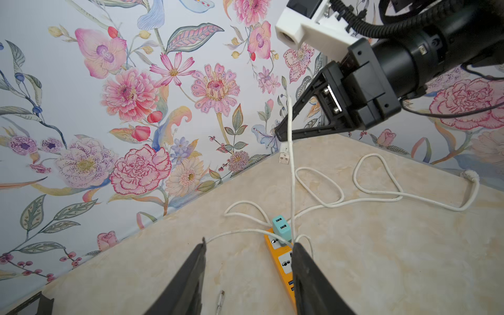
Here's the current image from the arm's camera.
Input: Is the teal charger block at (281,225) hovering to the left of the claw? Write 1 for yes and 0 for no.
Output: 0
Input: To line the gripper up with the orange power strip along the image's horizontal axis, should it move left or right?
Output: Right.
